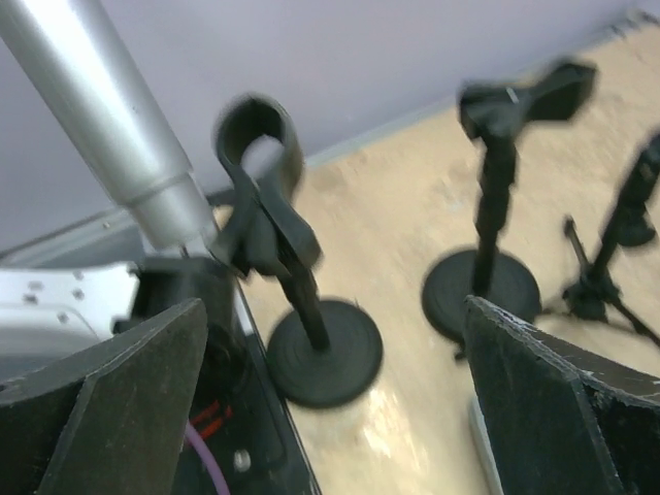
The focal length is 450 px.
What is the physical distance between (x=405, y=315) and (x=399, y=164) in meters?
0.22

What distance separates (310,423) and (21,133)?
44.0 centimetres

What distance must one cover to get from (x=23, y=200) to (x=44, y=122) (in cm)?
11.3

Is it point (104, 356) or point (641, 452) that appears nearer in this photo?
point (641, 452)

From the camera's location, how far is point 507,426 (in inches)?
4.17

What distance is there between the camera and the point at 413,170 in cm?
55.7

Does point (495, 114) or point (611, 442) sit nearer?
point (611, 442)

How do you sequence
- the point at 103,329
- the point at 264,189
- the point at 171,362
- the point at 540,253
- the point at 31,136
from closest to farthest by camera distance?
the point at 171,362
the point at 264,189
the point at 103,329
the point at 540,253
the point at 31,136

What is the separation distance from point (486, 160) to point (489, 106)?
0.04 meters

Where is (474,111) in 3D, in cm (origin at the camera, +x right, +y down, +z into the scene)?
(8.5, -8.0, 26.3)

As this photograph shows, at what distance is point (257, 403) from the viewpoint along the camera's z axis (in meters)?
0.40

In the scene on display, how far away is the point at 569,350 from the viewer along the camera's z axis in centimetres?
9.8

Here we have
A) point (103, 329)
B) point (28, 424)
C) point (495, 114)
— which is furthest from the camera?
point (103, 329)

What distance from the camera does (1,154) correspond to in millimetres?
502

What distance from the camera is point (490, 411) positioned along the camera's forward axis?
11.7 cm

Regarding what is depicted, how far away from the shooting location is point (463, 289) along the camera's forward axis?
1.384 ft

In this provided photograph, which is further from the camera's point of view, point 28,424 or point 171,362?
point 171,362

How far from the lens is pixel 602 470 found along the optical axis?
0.07 meters

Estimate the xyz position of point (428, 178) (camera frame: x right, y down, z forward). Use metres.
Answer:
(0.120, -0.083, 0.543)

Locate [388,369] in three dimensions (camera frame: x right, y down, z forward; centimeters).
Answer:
(5.3, 11.1, 40.5)

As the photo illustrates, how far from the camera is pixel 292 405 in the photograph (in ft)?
1.31

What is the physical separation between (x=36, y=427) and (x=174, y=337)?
0.05 meters
